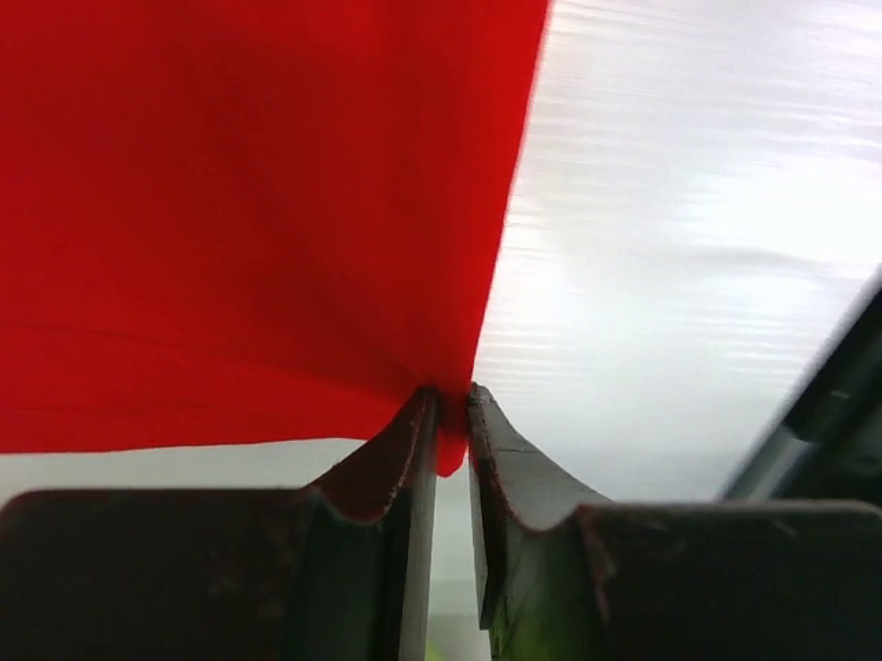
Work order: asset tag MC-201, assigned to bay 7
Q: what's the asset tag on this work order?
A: MC-201
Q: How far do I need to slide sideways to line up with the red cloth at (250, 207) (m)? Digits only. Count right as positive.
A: -0.051
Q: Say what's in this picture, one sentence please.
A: A gripper with dark jaws holds the corner of a piece of red fabric over a whitish surface, with a blurry black object off to the right.
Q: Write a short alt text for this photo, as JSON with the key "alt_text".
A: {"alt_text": "Dark gripper jaws pinching the corner of a red cloth above a pale surface"}
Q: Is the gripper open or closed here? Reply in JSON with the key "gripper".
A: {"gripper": "closed"}
